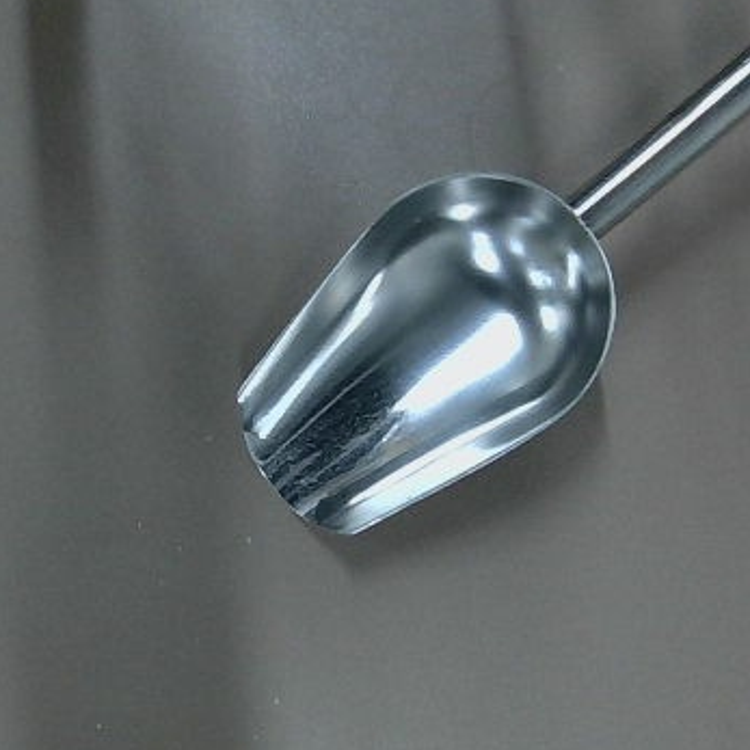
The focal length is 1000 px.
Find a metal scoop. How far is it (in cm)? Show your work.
Pixel: (454, 333)
Endpoints: (451, 177), (610, 336)
Size in the image = sqrt((610 - 451)^2 + (336 - 177)^2) = 225 px
Actual size: about 7.9 cm
Depth = focal length * actual size / size in the image = 1000 * 7.9 / 225 = 35.1 cm
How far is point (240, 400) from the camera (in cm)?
37.8
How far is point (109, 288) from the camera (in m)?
0.402
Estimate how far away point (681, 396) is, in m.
0.382
